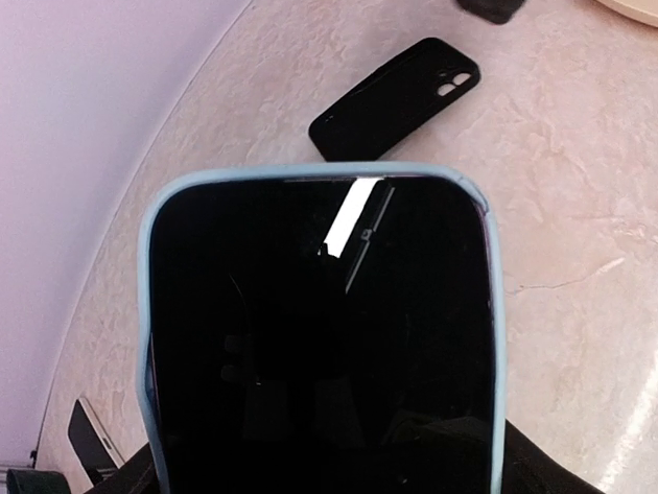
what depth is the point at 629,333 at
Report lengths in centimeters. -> 16.3 centimeters.
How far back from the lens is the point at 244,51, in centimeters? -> 45.6 centimeters.
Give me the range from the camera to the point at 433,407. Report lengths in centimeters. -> 6.4 centimeters.
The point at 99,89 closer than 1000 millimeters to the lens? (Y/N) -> Y.
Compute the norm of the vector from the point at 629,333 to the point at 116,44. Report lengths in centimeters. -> 64.4 centimeters.
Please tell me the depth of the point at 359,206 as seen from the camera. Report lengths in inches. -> 2.7 inches.
